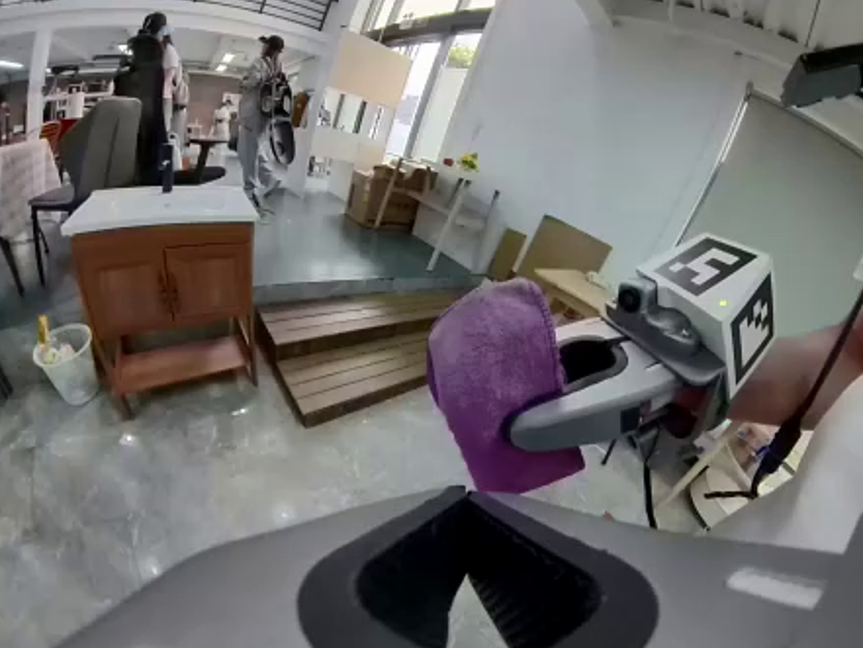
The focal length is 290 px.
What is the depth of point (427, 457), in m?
1.36
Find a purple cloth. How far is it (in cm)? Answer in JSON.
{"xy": [492, 347], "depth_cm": 14.8}
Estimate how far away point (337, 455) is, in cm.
118.7
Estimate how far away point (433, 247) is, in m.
3.01
